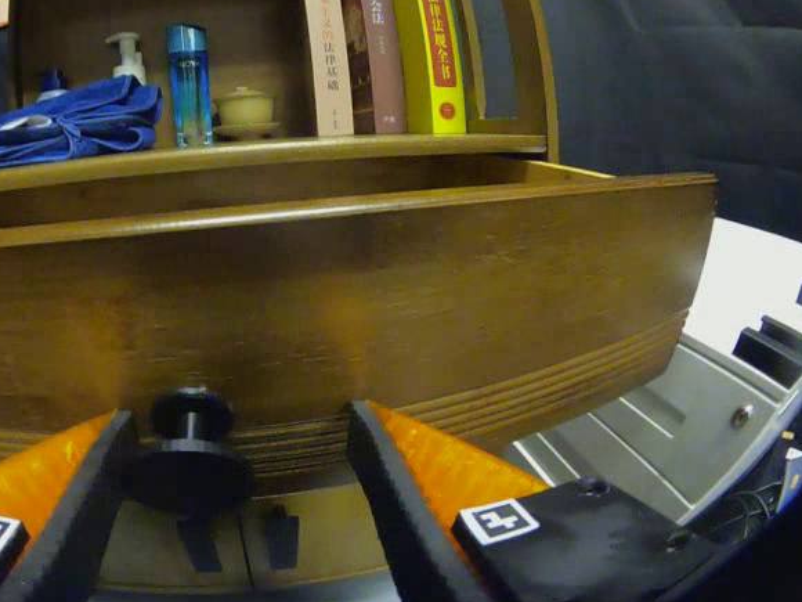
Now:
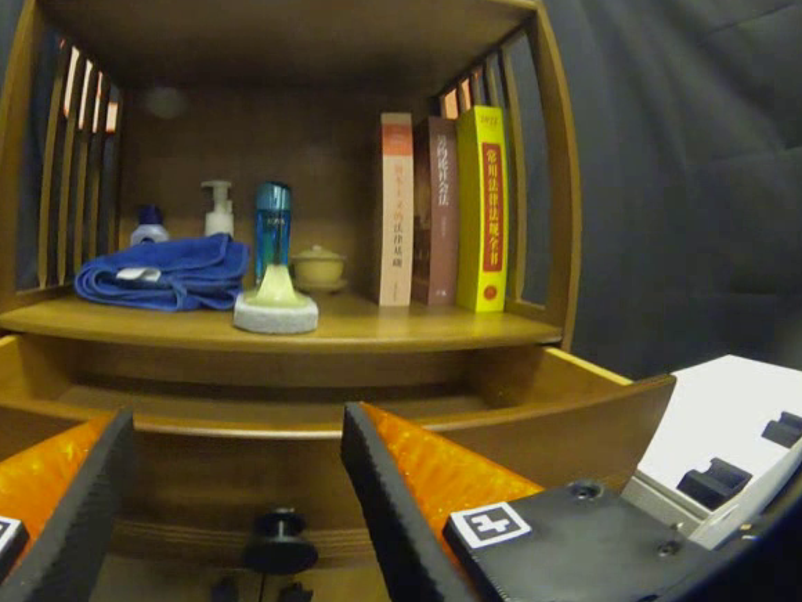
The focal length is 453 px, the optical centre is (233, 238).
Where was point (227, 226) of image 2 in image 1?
[135, 74]
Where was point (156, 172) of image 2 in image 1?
[59, 43]
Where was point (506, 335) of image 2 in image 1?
[476, 140]
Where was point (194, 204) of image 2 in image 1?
[100, 64]
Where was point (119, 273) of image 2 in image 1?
[3, 126]
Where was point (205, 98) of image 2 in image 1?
out of view
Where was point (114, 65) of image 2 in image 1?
out of view
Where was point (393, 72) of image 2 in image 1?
out of view
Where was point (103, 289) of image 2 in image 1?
out of view
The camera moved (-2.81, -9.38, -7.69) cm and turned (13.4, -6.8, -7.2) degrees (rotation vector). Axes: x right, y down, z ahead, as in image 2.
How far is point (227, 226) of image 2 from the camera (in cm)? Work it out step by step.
Match in image 1: (135, 74)
Lens distortion: too large to triangulate
Depth: about 72.7 cm
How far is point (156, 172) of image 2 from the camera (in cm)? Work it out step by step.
Match in image 1: (59, 43)
Lens distortion: too large to triangulate
Depth: about 77.6 cm
